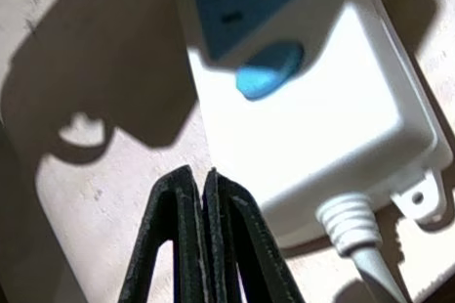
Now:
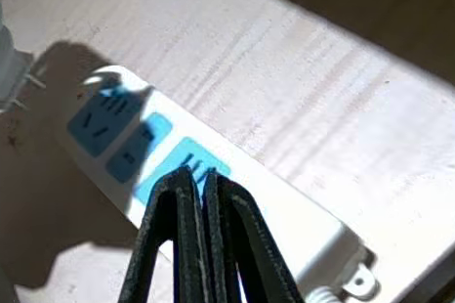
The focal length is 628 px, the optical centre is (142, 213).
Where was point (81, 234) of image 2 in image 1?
[105, 126]
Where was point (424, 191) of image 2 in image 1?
out of view
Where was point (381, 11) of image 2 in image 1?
out of view
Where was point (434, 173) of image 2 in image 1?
out of view
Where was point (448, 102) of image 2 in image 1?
out of view
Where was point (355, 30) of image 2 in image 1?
out of view
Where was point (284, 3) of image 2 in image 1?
out of view
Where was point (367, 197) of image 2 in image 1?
out of view
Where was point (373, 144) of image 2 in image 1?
out of view
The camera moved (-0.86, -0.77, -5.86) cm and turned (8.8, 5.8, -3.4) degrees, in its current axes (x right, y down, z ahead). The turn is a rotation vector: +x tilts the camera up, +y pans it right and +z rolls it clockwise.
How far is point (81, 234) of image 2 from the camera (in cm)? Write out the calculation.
Match in image 1: (105, 126)
Lens distortion: small
Without the rotation = (105, 126) rotated by (-8.8, -5.8, 3.4) degrees = (44, 219)
Shift in x = 44 - 81 = -37 px
Pixels from centre = 44 - 142 = -98 px
Depth = (focal length × move right - pixels from centre × move ahead) / shift = (628 × (-0.86) - (-98) × (-5.86)) / (-37) = (-540.08 - 574.28) / (-37) = -1114.36 / (-37) = 30.1 cm
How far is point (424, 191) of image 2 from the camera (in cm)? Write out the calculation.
Match in image 1: out of view, so can't triangulate
Estimated depth ≈ 20.2 cm
